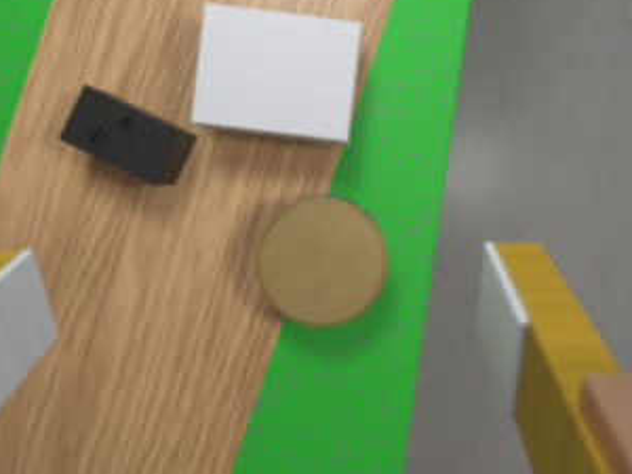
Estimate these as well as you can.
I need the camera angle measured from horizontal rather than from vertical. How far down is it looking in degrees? around 82°
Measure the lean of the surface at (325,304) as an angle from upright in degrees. around 90°
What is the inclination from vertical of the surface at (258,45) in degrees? around 90°
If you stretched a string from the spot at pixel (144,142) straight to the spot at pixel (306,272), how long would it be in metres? around 0.129m
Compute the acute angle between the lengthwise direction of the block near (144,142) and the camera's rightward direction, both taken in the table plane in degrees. around 26°
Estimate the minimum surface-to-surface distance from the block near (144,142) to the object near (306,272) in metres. around 0.072m
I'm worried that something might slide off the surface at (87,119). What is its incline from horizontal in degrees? around 1°
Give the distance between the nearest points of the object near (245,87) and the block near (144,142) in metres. around 0.009m
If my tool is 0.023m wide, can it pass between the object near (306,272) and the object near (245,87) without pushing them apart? yes
